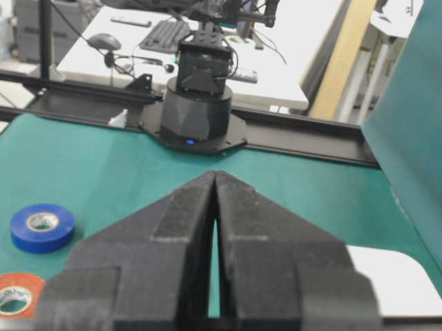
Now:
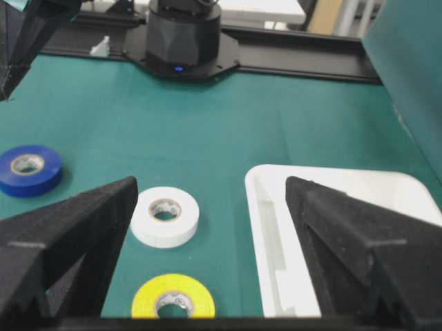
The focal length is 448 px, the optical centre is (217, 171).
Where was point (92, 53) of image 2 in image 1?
[110, 123]
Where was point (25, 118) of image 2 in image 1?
[43, 178]
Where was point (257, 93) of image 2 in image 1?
[262, 169]
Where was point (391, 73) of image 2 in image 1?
[388, 158]
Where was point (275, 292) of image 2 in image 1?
out of view
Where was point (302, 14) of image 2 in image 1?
[305, 101]
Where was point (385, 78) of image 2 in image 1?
[383, 164]
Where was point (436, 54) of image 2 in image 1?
[430, 143]
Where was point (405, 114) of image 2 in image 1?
[402, 198]
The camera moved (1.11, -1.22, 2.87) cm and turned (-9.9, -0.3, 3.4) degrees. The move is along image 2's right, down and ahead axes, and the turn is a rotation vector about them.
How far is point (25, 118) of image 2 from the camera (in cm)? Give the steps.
Match in image 1: (43, 178)
Lens distortion: small
Without the rotation = (43, 178) rotated by (9.9, 0.3, -3.4) degrees = (42, 111)
Disparity in x = 42 - 25 = 17 px
Pixels from centre = 42 - 217 = -175 px
Depth = (focal length · move right - pixels from centre · move ahead) / disparity = (448 · 1.11 - (-175) · 2.87) / 17 = (497.28 - (-502.25)) / 17 = 999.53 / 17 = 58.8 cm
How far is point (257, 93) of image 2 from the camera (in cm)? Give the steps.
Match in image 1: (262, 169)
Lens distortion: small
Without the rotation = (262, 169) rotated by (9.9, 0.3, -3.4) degrees = (263, 88)
Disparity in x = 263 - 257 = 6 px, too small to triangulate
Depth by eye ≈ 72.6 cm
